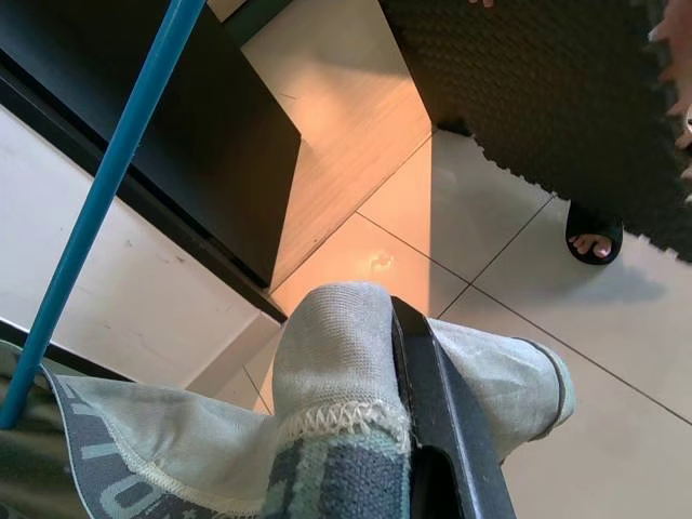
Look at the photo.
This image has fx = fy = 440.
- What distance is the point at (x=439, y=195) from the camera at?
- ~120.2 cm
- What distance is the point at (x=540, y=224) from the camera at?
- ~97.5 cm
- What distance is the point at (x=441, y=178) from the camera at?
- ~123.8 cm
- What distance is the point at (x=642, y=378) from the camera at?
- ~72.6 cm
- What distance is the point at (x=151, y=356) from the camera at?
- ~106.0 cm
- What distance is the point at (x=238, y=375) from the camera at?
- ~118.0 cm
- From this vantage point, how far off is the point at (x=321, y=227)?
- ~135.7 cm
- Say how far the point at (x=441, y=178) is from the point at (x=642, y=378).
- ~70.1 cm
